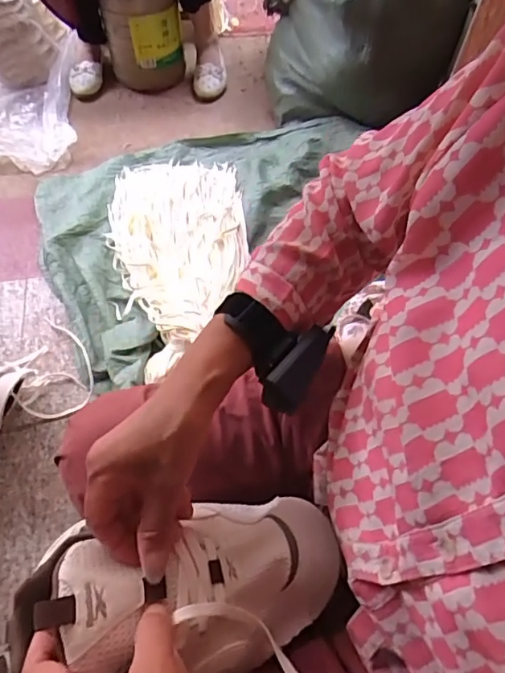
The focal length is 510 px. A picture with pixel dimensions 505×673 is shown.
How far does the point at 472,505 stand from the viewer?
0.264m

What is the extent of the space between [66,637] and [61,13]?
58.07 inches

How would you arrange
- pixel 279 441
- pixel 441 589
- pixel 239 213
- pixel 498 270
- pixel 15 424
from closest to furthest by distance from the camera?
1. pixel 498 270
2. pixel 441 589
3. pixel 279 441
4. pixel 15 424
5. pixel 239 213

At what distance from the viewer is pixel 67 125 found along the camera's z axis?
50.66 inches

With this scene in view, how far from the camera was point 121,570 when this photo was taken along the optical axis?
0.370m

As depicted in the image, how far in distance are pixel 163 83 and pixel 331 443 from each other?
1.380 m

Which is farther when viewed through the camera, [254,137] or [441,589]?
[254,137]

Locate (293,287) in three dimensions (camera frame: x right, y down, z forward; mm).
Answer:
(31, -38, 388)

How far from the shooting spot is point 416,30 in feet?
3.355

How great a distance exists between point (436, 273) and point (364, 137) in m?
0.154

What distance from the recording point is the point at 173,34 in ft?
4.447

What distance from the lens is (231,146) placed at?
4.126 ft

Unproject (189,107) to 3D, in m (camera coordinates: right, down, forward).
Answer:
(-0.182, -0.661, 1.429)

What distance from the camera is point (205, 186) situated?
1.083 m

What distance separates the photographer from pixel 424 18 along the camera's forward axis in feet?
3.314

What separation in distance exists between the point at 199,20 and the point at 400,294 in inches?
66.64

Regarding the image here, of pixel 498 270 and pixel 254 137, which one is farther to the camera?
pixel 254 137

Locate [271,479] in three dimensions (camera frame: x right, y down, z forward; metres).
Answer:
(0.017, 0.125, 0.469)

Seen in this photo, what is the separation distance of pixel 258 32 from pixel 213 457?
175.8 centimetres

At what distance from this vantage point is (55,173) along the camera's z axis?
4.029 ft

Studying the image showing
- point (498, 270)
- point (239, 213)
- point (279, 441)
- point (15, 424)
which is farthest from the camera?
point (239, 213)

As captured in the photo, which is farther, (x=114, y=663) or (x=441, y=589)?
(x=114, y=663)

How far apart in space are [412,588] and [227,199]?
0.890 m
